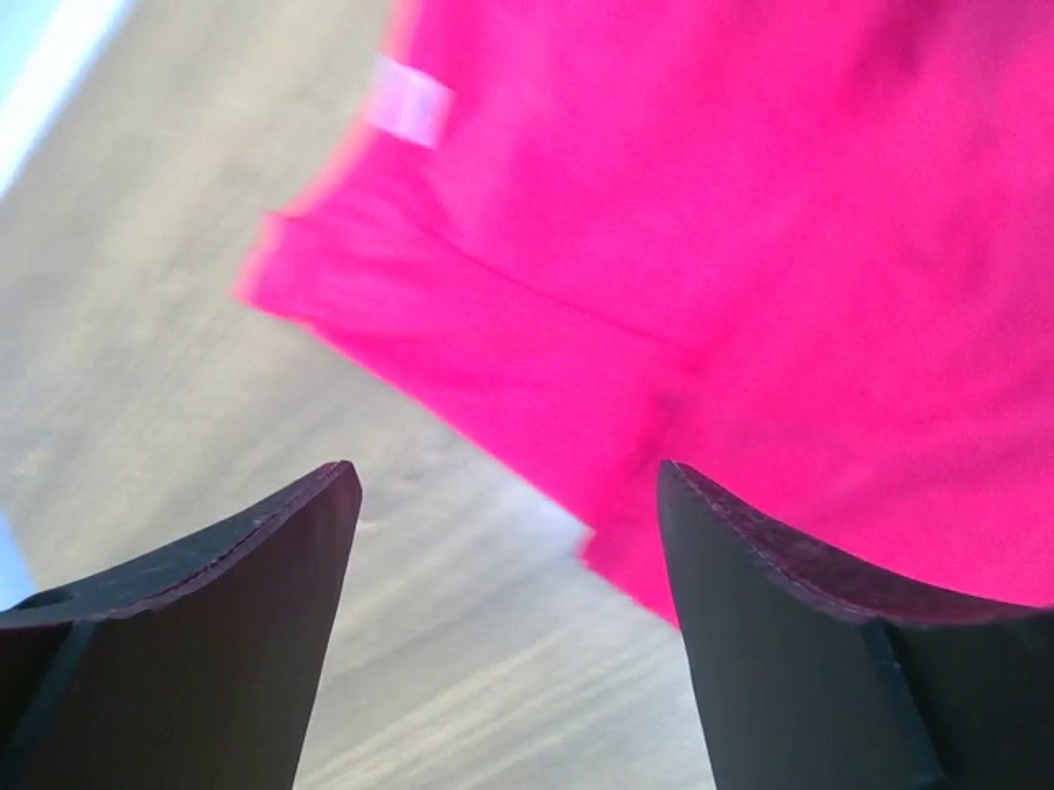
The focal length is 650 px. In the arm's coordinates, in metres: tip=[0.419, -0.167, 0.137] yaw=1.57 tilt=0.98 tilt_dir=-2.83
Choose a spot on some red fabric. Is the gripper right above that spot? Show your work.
Red fabric: at (736, 239)
Going straight down, the gripper lands at: (631, 451)
Offset right in the picture ≈ 0.041 m
Offset up in the picture ≈ 0.076 m
Picture right, in the arm's axes = (cos(yaw), sin(yaw)) = (cos(1.57), sin(1.57)) = (0.001, 1.000)
Picture up, in the arm's axes = (-sin(yaw), cos(yaw)) = (-1.000, 0.001)
Move = offset right × picture right + offset up × picture up = 0.041 × (0.001, 1.000) + 0.076 × (-1.000, 0.001) = (-0.076, 0.041) m
Goal = tip + move = (0.419, -0.167) + (-0.076, 0.041) = (0.343, -0.126) m
Length of the move = √((-0.076)² + 0.041²) = 0.086 m
Lined up (within 0.02 m)? 0.086 ≥ 0.02, so no
